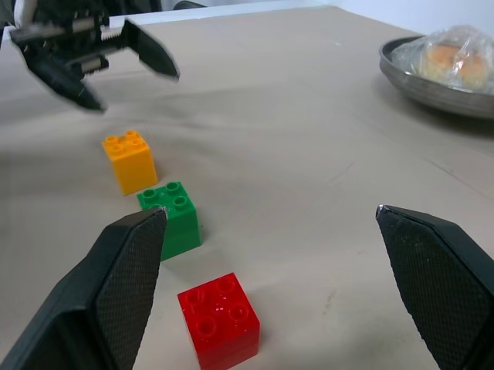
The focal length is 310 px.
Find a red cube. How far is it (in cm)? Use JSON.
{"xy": [220, 318], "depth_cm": 13.7}
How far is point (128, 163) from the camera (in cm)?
23.4
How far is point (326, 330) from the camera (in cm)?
16.4
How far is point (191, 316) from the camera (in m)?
0.14
